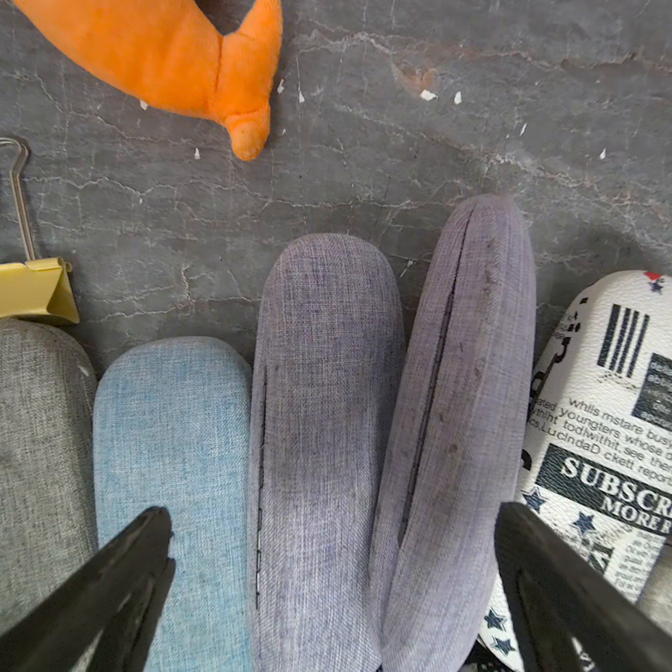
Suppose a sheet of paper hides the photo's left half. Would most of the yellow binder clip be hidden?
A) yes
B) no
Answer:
A)
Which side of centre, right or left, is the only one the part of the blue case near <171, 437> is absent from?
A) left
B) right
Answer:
B)
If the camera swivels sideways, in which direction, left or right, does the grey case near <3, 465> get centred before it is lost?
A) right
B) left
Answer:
B)
